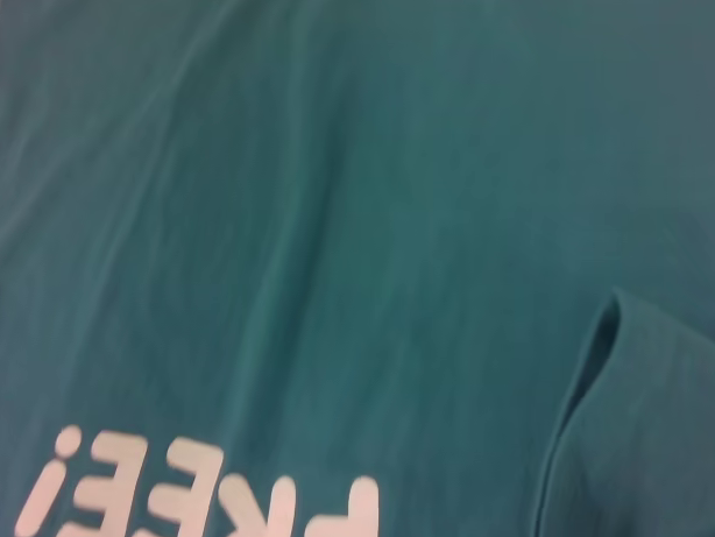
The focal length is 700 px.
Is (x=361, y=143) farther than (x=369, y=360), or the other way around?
(x=361, y=143)

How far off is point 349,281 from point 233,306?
0.195ft

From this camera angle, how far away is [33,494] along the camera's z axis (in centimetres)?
33.0

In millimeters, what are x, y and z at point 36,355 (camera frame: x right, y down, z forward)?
(-163, 44, 364)

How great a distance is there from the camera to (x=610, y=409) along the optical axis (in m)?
0.261

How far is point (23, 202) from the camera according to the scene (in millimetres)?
419

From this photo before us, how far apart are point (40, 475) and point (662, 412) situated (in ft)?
0.893

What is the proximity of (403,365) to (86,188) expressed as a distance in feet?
0.730

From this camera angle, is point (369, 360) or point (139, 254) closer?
point (369, 360)

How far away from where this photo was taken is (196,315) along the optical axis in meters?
0.345

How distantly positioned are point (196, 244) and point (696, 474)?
0.248 metres

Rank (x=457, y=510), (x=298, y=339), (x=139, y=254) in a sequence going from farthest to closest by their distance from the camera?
(x=139, y=254) → (x=298, y=339) → (x=457, y=510)

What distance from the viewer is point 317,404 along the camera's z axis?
0.304m

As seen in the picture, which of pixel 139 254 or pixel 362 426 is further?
pixel 139 254

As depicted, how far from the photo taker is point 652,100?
31.6 cm

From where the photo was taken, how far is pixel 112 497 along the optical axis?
1.037 feet

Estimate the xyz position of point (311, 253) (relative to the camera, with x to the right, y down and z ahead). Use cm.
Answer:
(-2.2, -0.7, 33.7)

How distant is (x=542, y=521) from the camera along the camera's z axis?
0.250 meters

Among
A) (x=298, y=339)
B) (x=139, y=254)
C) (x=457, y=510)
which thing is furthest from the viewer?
(x=139, y=254)

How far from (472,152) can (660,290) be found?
0.107m

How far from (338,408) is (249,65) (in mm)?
213

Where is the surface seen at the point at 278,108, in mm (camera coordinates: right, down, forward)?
(-43, -87, 386)

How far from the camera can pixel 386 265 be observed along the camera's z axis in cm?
32.2
